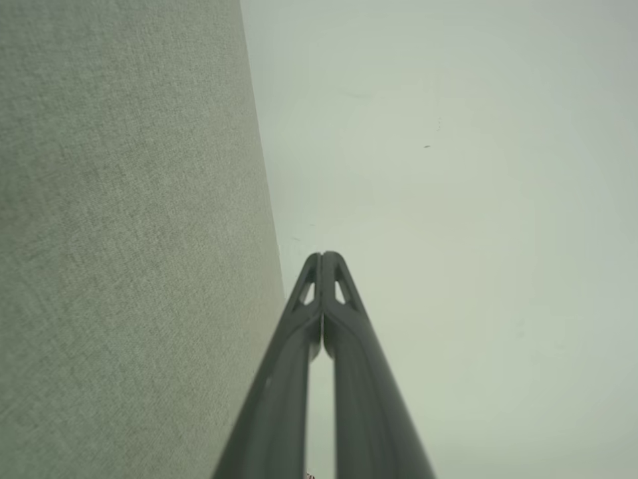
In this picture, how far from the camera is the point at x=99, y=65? 18.7 centimeters
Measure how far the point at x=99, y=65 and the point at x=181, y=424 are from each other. 26.4 centimeters
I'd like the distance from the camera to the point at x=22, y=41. 14.0 centimeters
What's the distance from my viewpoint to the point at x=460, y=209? 60.7 centimeters
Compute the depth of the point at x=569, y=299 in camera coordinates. 58.7 centimeters
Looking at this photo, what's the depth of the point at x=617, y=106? 47.5 centimeters
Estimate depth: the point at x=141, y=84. 22.6 centimeters
